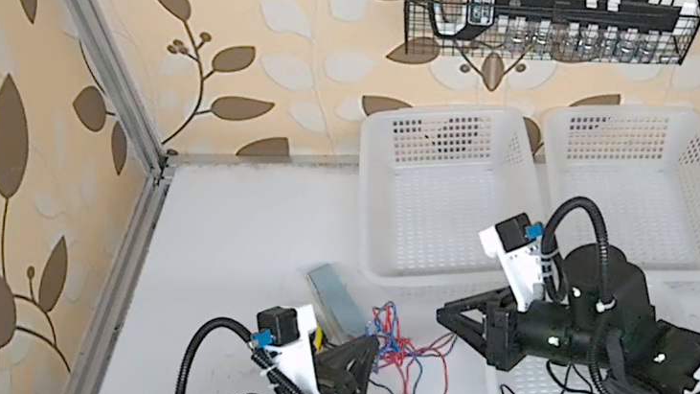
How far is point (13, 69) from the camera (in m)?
0.882
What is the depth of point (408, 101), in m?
1.164
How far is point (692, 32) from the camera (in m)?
0.857
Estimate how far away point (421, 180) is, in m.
1.196
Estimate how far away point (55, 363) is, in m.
0.987
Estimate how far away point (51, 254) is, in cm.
97.3
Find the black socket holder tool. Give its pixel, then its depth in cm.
(468, 1), 85.8 cm
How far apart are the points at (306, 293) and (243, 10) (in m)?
0.429
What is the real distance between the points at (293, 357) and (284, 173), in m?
0.617
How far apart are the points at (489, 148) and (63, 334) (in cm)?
70.1
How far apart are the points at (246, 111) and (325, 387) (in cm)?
66.4
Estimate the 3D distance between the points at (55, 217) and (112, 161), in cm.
19.3
